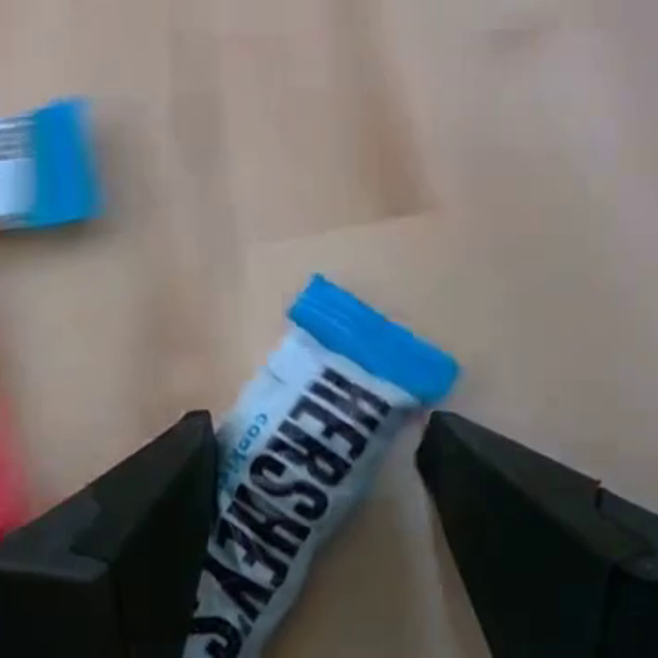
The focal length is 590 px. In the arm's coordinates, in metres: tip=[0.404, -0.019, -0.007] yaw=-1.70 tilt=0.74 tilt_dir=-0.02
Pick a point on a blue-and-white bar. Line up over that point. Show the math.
Blue-and-white bar: pixel (304, 459)
Going straight down, the gripper lands at: (326, 437)
Offset right in the picture: about -0.004 m
Offset up in the picture: about -0.006 m
Picture right, in the arm's axes = (cos(yaw), sin(yaw)) = (cos(-1.70), sin(-1.70)) = (-0.129, -0.992)
Picture up, in the arm's axes = (-sin(yaw), cos(yaw)) = (0.992, -0.129)
Move = offset right * picture right + offset up * picture up = -0.004 * (-0.129, -0.992) + (-0.006) * (0.992, -0.129) = (-0.005, 0.005) m
Goal = tip + move = (0.404, -0.019) + (-0.005, 0.005) = (0.399, -0.014) m
Distance to move = sqrt((-0.005)^2 + 0.005^2) = 0.007 m
Lined up already (within 0.02 m)? 0.007 < 0.02, so yes
